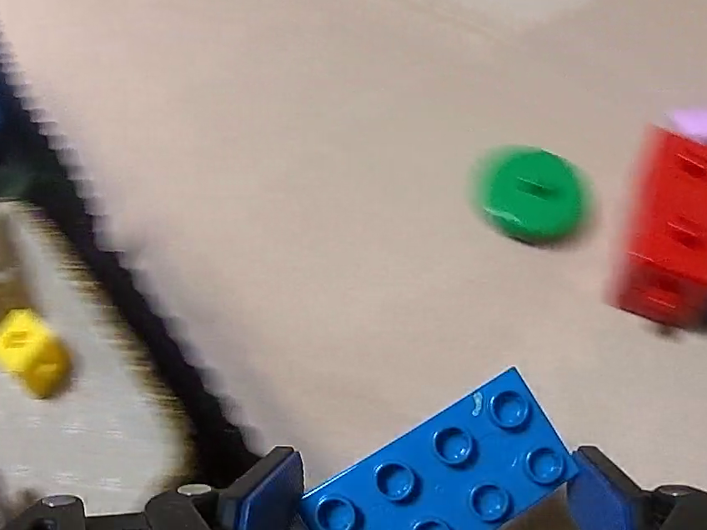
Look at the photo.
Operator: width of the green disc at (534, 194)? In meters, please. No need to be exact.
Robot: approx. 0.05m
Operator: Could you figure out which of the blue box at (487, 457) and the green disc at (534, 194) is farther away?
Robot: the green disc
